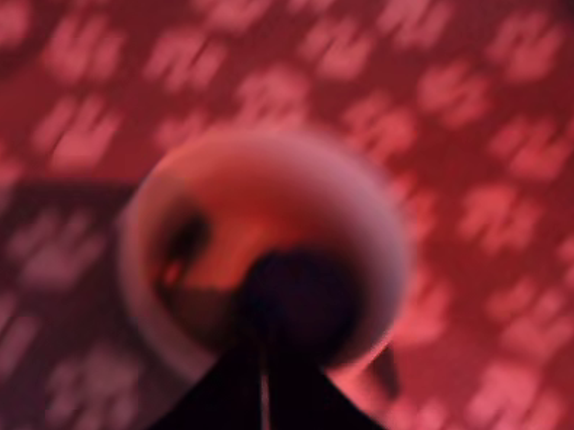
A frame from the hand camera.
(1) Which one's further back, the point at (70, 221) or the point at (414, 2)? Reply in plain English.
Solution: The point at (414, 2), it's more distant.
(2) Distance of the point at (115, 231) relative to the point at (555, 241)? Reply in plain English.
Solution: About 18.5 cm.
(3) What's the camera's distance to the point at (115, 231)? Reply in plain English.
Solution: I'd say 25.6 cm.
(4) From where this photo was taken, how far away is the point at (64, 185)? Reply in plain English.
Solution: About 25.9 cm from the camera.
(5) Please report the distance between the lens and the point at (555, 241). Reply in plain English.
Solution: Roughly 29.0 cm from the viewpoint.
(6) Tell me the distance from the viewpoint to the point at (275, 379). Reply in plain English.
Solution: Approximately 10.6 cm.
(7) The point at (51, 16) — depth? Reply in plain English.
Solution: The depth is 28.9 cm.
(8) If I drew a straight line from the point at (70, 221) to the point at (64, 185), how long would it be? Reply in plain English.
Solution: ~1.6 cm
